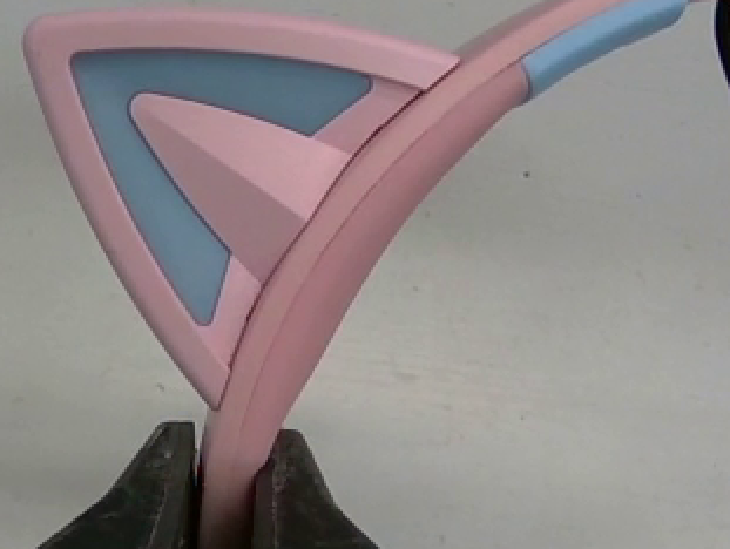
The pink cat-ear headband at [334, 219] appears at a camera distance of 11.4 cm.
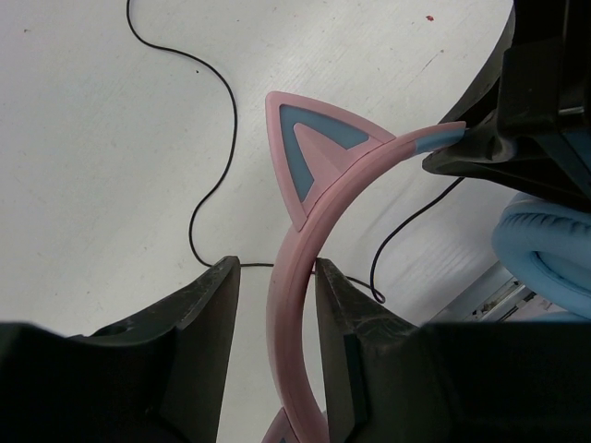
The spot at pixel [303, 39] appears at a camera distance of 33.0 cm.
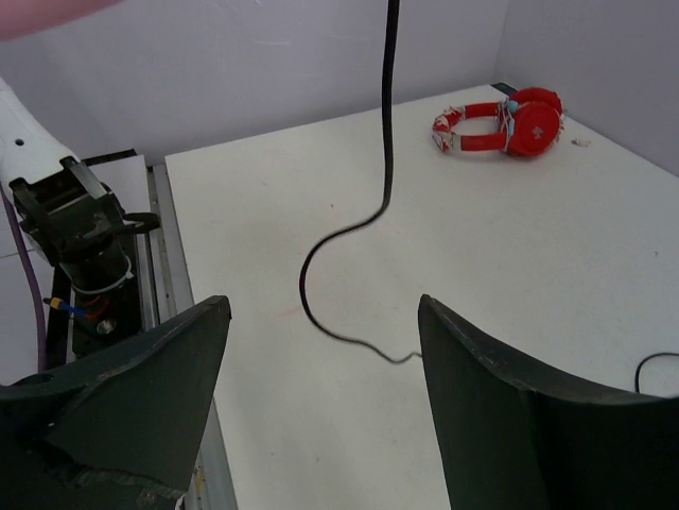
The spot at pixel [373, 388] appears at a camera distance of 38.5 cm.
